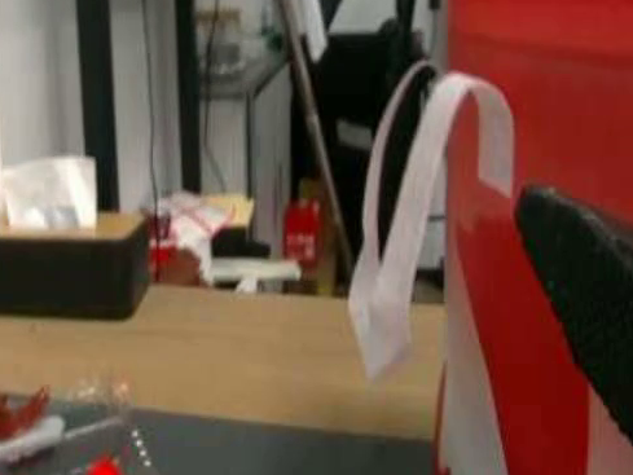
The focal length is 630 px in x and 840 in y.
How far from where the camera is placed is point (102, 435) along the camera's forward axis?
528mm

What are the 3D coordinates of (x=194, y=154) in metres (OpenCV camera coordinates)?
(-0.269, -0.135, 1.352)

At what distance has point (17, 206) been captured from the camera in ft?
2.394

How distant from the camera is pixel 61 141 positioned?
0.925 meters

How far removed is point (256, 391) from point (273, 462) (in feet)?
0.296

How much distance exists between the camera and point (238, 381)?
24.85 inches

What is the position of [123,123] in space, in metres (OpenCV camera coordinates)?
(-0.329, -0.144, 1.026)

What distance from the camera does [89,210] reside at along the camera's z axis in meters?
0.730

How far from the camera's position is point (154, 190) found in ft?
3.905

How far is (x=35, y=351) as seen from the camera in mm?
641

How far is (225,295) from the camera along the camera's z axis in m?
0.782

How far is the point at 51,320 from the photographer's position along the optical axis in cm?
70.8

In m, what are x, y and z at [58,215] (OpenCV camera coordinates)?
(-0.314, -0.018, 0.727)

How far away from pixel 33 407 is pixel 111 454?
0.272ft

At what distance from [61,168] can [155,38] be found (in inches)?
18.51
